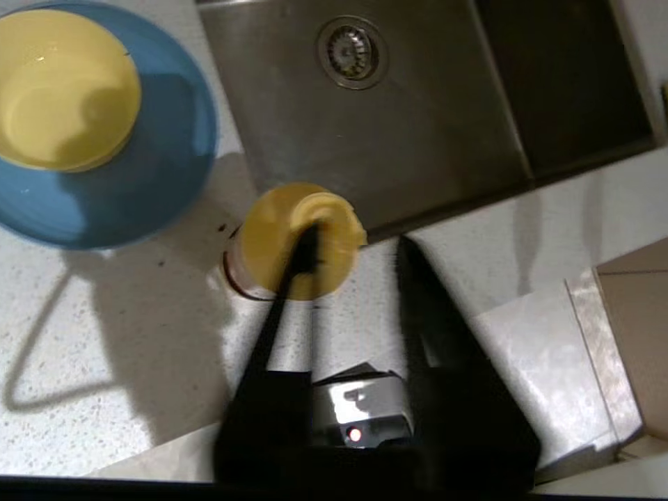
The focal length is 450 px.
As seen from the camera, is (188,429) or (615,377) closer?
(188,429)

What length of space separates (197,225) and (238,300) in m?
0.073

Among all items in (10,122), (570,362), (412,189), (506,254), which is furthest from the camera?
(570,362)

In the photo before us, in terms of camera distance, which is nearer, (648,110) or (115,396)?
(115,396)

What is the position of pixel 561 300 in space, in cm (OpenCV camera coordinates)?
(67.8, 14.9, 137.8)

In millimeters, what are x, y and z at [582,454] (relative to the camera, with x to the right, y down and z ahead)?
(697, 574, 1289)

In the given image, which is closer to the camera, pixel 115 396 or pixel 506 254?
pixel 115 396

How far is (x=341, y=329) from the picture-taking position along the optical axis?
1.354 ft

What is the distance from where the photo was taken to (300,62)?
2.213ft

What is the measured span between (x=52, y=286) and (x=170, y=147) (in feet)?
0.476

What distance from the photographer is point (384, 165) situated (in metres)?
0.702

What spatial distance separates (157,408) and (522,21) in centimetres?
72.0

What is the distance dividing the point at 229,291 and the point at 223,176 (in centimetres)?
10.1

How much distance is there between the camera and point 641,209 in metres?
0.532

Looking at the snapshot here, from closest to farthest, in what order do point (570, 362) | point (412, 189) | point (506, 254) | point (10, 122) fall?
point (10, 122), point (506, 254), point (412, 189), point (570, 362)

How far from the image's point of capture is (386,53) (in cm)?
72.0

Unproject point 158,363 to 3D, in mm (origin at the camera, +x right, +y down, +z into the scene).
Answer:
(-144, 93, 363)

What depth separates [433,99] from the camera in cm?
73.7

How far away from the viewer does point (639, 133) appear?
58.3 centimetres

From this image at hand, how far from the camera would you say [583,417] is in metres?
1.306

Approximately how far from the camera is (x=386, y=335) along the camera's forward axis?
42.8 cm

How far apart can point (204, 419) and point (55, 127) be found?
262mm

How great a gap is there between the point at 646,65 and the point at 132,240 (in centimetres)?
62.2
